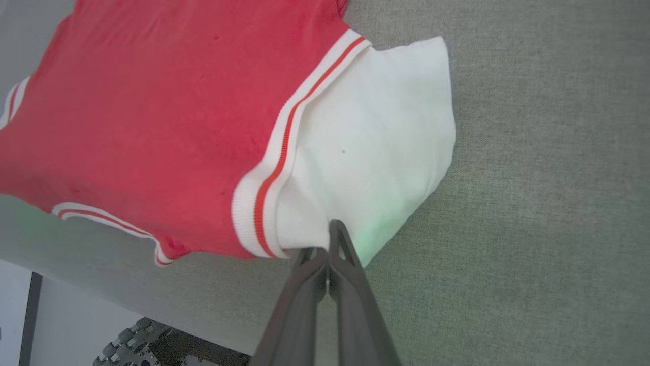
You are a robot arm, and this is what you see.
From the lens, the spot at (193, 50) is about twenty centimetres away.
The spot at (85, 55) lies at roughly twenty-four centimetres from the camera.
Of the spot at (92, 34) and the spot at (516, 182), the lower depth value goes to the spot at (516, 182).
From the lens, the spot at (579, 243) is about thirteen centimetres away.
The spot at (85, 55) and the spot at (579, 243) sit about forty-three centimetres from each other.
The spot at (434, 212) is at a depth of fifteen centimetres.
